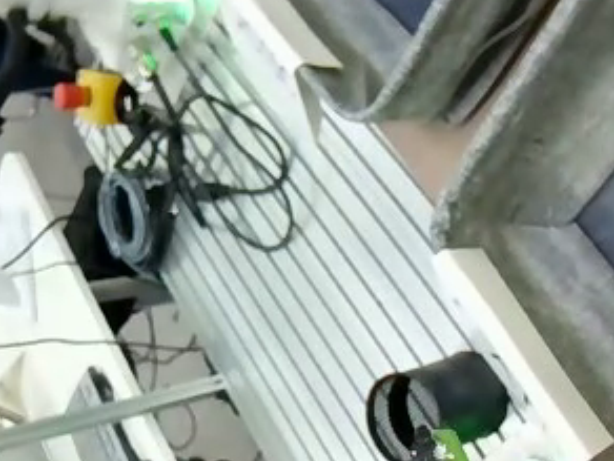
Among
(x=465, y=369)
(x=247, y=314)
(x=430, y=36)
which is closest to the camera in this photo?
(x=430, y=36)

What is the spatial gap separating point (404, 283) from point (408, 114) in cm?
27.7

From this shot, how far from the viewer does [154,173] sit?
3.392ft

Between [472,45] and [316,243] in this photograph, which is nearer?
[472,45]

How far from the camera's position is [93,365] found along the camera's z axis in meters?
0.970

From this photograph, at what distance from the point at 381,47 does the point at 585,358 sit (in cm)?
23.8

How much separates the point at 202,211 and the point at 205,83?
160mm

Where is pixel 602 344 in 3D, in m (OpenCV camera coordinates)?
(0.170, 0.061, 0.412)

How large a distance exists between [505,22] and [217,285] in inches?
23.04

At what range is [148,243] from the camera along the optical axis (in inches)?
40.07

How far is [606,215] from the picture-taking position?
422 mm

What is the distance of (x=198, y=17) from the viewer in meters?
0.880

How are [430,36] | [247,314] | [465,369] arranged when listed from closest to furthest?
[430,36], [465,369], [247,314]

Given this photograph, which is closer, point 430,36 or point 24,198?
point 430,36

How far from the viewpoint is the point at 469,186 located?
39.4cm

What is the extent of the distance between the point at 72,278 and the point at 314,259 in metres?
0.382

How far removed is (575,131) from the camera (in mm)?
402

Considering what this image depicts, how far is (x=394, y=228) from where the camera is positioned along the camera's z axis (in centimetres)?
70.6

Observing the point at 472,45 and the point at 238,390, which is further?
the point at 238,390

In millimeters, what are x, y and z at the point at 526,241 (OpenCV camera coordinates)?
(130, 5, 438)

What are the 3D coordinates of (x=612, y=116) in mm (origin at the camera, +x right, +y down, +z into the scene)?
(170, -63, 397)

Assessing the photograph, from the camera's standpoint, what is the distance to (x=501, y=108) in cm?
36.6

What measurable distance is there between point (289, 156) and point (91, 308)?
0.355 m
